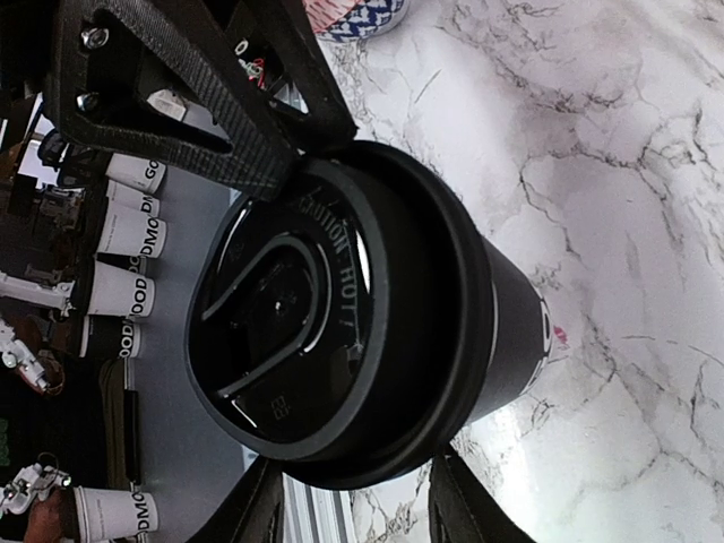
(1) Estimate, in the real 3D scene, the distance from the point at column 368, row 348 to the point at column 674, row 153. (Unit: cm)
Solution: It comes to 16.4 centimeters.
(2) The point at column 485, row 26 — depth in cm?
Solution: Approximately 21.0 centimeters.
(3) Measured from the camera, is the point at column 103, row 122 farther than the point at column 368, row 348?
Solution: Yep
(4) Which one's nearer, the point at column 674, row 153 or the point at column 402, row 229?
Solution: That would be the point at column 402, row 229.
